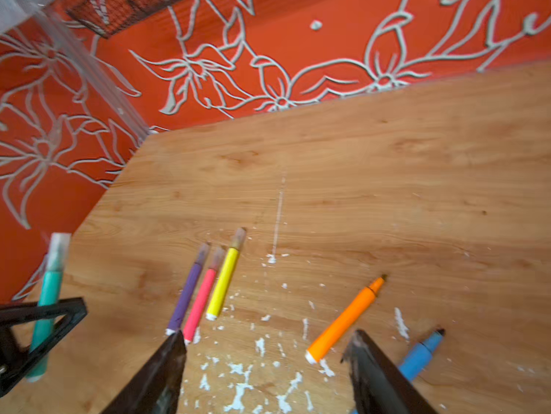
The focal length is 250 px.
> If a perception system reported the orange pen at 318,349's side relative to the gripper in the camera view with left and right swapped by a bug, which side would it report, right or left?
left
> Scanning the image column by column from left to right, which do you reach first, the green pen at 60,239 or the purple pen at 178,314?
the green pen
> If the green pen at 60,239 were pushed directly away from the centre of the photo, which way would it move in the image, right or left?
left
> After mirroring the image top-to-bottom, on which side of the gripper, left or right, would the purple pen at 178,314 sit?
left
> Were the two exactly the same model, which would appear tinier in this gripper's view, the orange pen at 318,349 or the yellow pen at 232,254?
the yellow pen
